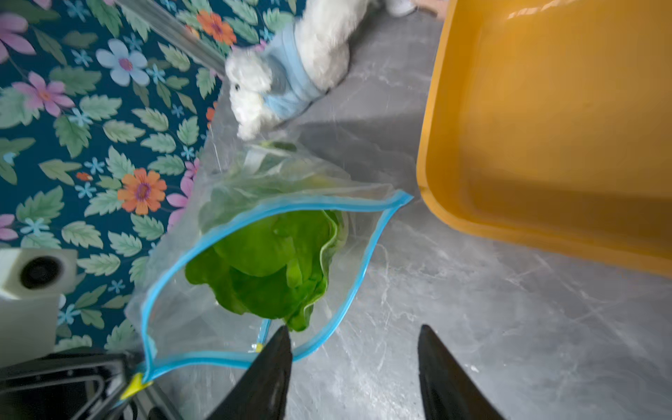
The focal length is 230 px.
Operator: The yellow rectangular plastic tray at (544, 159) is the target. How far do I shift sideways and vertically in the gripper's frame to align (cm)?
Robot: right by 17.1 cm; up by 2.9 cm
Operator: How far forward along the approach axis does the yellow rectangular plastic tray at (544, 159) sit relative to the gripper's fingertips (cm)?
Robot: 13.9 cm
